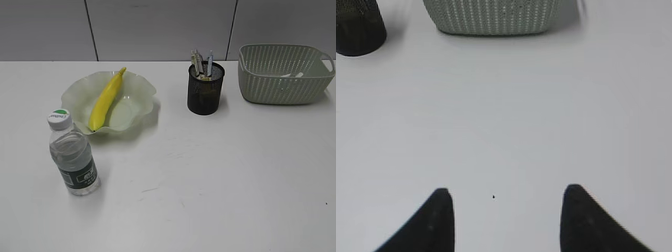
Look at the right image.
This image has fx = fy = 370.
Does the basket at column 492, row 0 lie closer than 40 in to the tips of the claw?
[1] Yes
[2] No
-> 1
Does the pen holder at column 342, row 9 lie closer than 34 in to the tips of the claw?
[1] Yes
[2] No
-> 1
